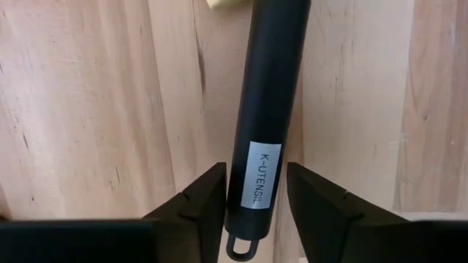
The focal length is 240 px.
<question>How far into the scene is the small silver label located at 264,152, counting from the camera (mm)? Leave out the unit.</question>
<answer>87</answer>
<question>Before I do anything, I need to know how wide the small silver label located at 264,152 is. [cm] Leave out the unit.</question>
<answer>1.1</answer>
